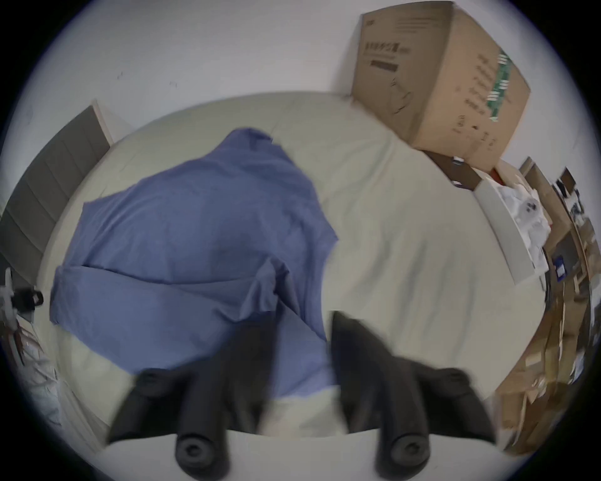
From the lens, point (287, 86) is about twenty-six inches away.
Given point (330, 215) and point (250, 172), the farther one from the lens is point (250, 172).
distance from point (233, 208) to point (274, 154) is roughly six inches
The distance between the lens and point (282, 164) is eleven inches.
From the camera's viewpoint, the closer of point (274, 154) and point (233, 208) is point (233, 208).
